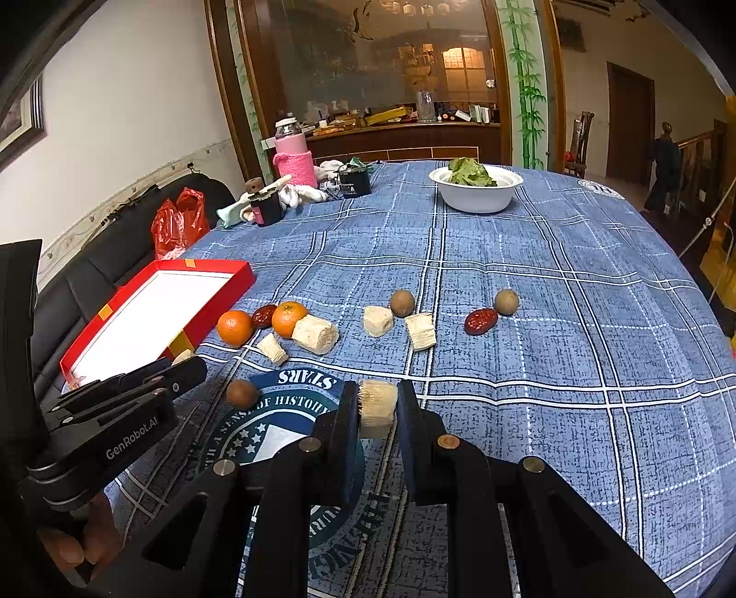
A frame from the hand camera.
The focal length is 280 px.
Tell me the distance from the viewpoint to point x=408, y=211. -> 41.0 cm.
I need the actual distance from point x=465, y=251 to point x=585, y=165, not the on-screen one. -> 247.6 cm.
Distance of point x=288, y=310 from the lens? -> 23.1 cm.
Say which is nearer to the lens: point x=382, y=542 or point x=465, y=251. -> Point x=382, y=542.
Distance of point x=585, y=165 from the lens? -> 166.1 cm.
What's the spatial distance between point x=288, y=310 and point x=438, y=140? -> 113.4 cm.
